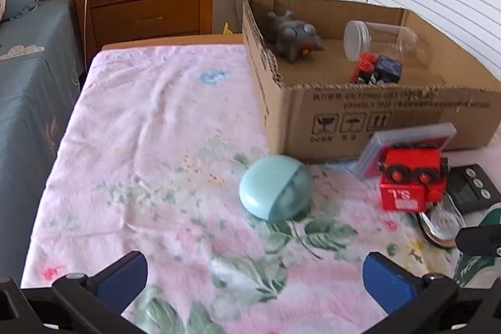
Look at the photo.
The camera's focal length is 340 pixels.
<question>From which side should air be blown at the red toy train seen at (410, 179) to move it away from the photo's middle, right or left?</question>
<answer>left</answer>
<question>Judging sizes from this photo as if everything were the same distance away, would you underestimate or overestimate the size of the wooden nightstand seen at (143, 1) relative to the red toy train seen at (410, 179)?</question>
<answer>underestimate</answer>
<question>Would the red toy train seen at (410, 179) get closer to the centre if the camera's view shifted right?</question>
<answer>yes</answer>
